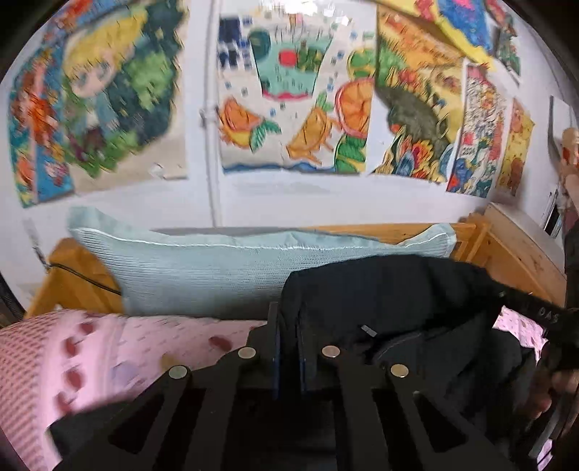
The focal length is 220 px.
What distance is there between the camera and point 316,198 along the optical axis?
1.379 ft

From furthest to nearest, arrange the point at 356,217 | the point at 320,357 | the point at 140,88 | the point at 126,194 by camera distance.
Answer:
the point at 356,217
the point at 126,194
the point at 140,88
the point at 320,357

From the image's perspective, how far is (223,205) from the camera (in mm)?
393

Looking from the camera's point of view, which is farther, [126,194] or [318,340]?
[126,194]

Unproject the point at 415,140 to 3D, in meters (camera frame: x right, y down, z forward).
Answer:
(0.272, -0.236, 0.371)

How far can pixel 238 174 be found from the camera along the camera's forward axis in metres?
0.36

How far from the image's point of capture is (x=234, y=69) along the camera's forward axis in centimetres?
25.1

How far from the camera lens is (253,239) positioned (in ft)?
1.07

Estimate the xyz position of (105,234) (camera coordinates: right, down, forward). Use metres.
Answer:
(-0.242, -0.023, 0.226)

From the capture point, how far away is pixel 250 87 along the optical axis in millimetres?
276

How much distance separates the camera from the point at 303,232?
36.0cm

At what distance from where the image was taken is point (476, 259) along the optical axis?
1.679 ft

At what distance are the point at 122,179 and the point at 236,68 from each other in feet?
0.90

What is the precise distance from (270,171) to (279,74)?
0.569ft

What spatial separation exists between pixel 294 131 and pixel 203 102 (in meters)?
0.16

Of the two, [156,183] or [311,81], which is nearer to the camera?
[311,81]

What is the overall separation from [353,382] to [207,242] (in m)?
0.28
